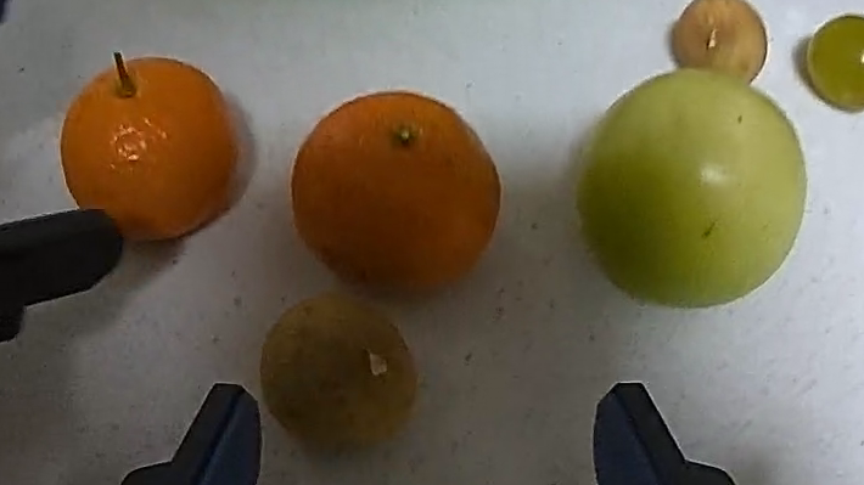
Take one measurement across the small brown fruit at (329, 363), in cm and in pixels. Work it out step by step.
Actual size ≈ 2.9 cm
Endpoints: (299, 302), (371, 447)
Apparent size = √((371 - 299)² + (447 - 302)²) = 162 px
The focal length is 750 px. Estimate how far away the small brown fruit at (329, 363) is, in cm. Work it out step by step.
Distance = focal length · actual size / apparent size = 750 · 2.9 / 162 = 13.4 cm
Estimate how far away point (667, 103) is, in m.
0.139
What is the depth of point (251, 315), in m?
0.155
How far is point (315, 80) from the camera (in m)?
0.196
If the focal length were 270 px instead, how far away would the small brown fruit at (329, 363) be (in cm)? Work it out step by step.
Distance = focal length · actual size / apparent size = 270 · 2.9 / 162 = 4.8 cm
